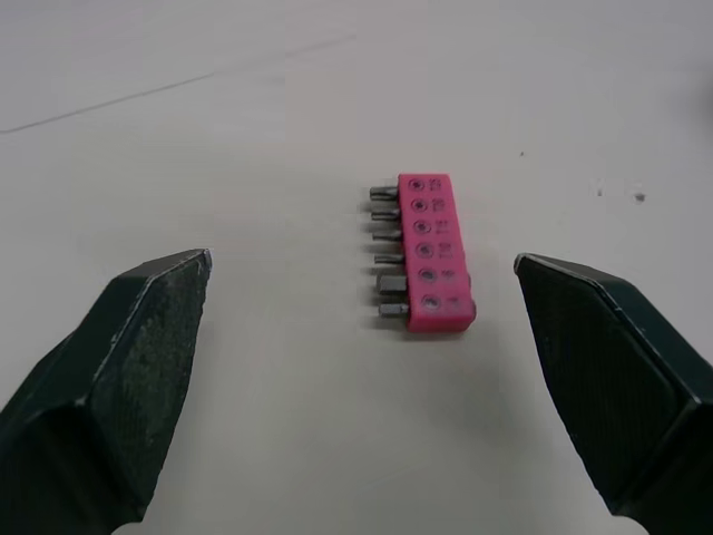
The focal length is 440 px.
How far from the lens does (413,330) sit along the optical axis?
118mm

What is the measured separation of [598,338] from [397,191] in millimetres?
87

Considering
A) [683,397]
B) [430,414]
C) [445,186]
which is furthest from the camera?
[445,186]

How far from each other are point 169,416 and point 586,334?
0.071 m

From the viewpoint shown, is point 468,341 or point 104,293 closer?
point 104,293

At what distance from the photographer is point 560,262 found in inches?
3.60

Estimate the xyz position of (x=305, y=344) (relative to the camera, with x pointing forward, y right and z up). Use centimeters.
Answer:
(12.0, -1.4, -2.1)

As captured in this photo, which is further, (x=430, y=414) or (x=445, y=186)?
(x=445, y=186)

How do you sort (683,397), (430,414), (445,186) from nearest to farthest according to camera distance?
1. (683,397)
2. (430,414)
3. (445,186)

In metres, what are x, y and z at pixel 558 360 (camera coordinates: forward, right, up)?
(0.080, 0.037, -0.017)

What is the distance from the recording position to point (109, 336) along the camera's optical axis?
0.060m

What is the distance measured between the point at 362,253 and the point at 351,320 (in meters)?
0.023

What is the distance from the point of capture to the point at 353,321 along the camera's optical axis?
12.3cm

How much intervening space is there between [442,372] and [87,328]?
0.081 metres

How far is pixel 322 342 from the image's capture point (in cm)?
12.0

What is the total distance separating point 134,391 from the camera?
0.062 meters

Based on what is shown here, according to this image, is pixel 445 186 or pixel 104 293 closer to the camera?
pixel 104 293

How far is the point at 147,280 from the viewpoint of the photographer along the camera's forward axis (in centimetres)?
7.0

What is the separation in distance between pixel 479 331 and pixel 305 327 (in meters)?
0.048

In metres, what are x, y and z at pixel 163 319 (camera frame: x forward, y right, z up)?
(0.072, -0.032, -0.009)

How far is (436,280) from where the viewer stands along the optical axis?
0.390ft

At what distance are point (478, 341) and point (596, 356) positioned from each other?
4.7 centimetres

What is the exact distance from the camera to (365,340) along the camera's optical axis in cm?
12.0
